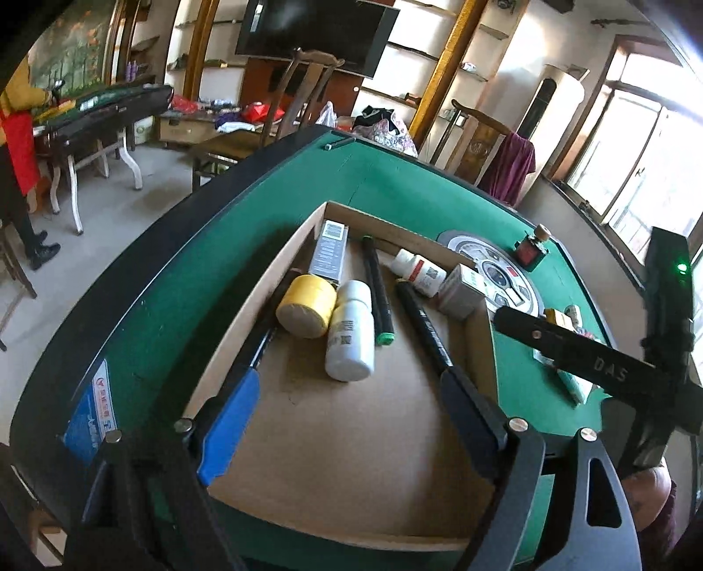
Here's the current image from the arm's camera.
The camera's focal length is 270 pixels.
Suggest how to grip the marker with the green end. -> Pinch it gently across its middle
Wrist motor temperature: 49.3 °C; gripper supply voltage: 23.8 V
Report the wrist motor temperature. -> 49.3 °C
What's the z-distance of the shallow cardboard tray seen at [246, 316] from the camera? -> 18.1 centimetres
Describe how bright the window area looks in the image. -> Very bright and overexposed
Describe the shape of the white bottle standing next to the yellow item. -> It is a rounded cylinder with a narrower cap on top.
